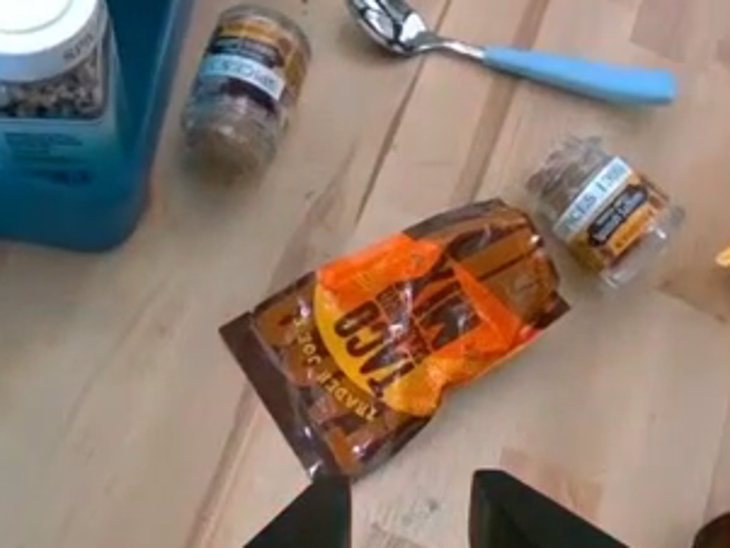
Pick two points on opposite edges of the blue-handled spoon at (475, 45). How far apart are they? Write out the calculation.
Actual size ≈ 15.0 cm
Opposite edges: (351, 8), (667, 103)
Size in the image = sqrt((667 - 351)^2 + (103 - 8)^2) = 330 px
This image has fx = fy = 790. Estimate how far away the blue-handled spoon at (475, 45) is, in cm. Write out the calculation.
Distance from the camera = focal length * actual size / size in the image = 790 * 15.0 / 330 = 35.9 cm
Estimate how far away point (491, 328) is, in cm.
30.0
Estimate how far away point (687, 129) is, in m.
0.370
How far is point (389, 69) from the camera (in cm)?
35.3
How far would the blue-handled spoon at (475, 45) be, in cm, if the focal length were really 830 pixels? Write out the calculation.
Distance from the camera = focal length * actual size / size in the image = 830 * 15.0 / 330 = 37.7 cm
